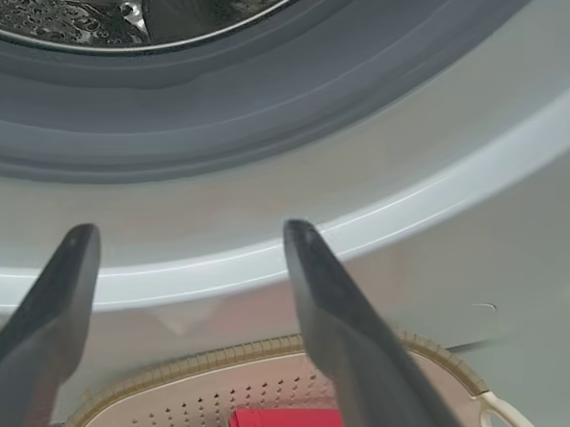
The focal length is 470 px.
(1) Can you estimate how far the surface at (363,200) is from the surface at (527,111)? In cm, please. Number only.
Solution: 7.9
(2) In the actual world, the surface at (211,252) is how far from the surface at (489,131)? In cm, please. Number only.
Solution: 13.8
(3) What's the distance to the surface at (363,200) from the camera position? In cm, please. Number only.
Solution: 24.3
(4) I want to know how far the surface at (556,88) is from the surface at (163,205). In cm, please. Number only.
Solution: 17.3
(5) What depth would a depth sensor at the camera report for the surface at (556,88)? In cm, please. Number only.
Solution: 21.3
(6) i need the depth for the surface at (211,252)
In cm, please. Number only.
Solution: 23.7
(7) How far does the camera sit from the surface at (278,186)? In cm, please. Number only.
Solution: 22.0
